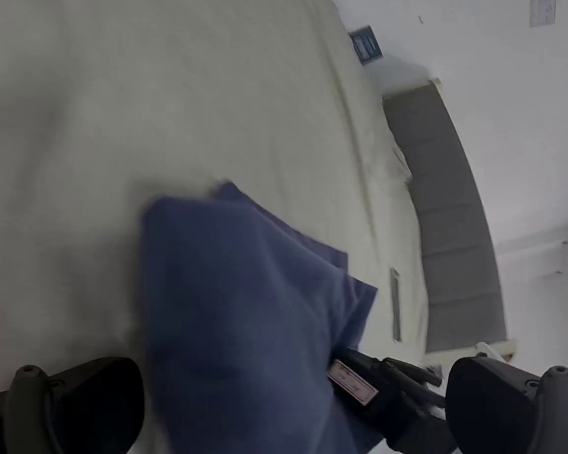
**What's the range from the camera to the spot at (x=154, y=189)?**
107 millimetres.

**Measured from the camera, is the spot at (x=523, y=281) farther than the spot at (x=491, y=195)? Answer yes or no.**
Yes.

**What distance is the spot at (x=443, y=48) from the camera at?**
961 millimetres.

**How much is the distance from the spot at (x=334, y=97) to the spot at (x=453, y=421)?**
429 millimetres.

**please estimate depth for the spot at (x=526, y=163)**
1683 millimetres.

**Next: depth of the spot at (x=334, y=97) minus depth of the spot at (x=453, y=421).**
334 millimetres.

